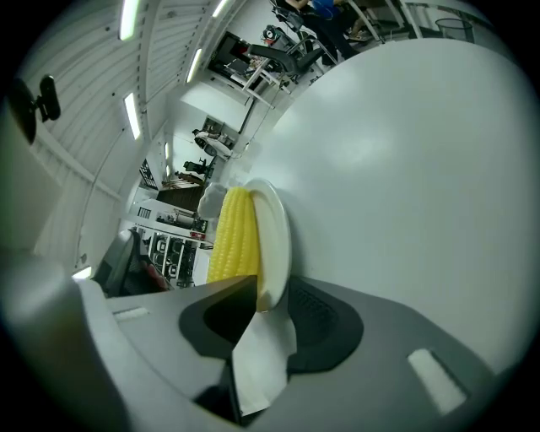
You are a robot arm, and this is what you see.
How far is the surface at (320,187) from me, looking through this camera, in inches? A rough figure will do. 4 inches
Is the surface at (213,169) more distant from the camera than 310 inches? no
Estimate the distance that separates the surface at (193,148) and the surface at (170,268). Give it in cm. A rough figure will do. 410 centimeters
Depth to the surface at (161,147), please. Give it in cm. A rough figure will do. 350 centimeters
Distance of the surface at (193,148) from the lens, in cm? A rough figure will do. 403 centimeters
